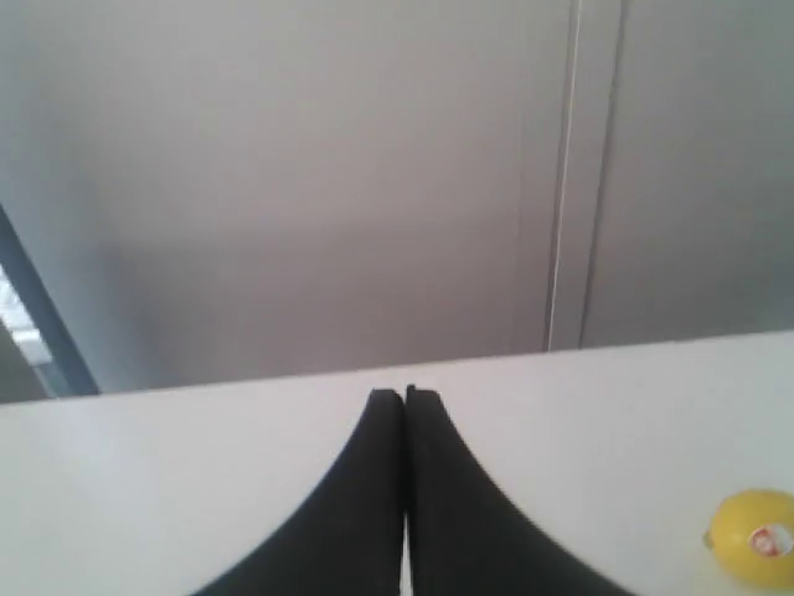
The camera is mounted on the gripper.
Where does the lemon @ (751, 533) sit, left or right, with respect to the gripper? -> Relative to the end effector, the lemon @ (751, 533) falls on the right.
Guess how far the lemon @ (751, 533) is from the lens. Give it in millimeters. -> The lemon @ (751, 533) lies at roughly 338 millimeters from the camera.
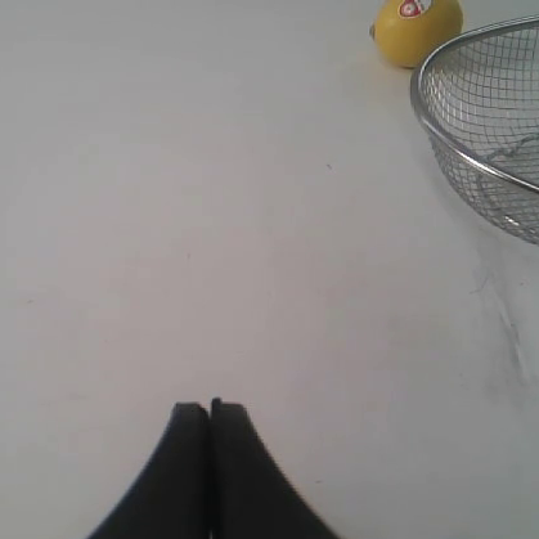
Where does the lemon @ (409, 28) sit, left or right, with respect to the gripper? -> Relative to the end effector, the lemon @ (409, 28) falls on the right.
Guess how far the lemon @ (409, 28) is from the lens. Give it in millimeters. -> The lemon @ (409, 28) lies at roughly 457 millimeters from the camera.
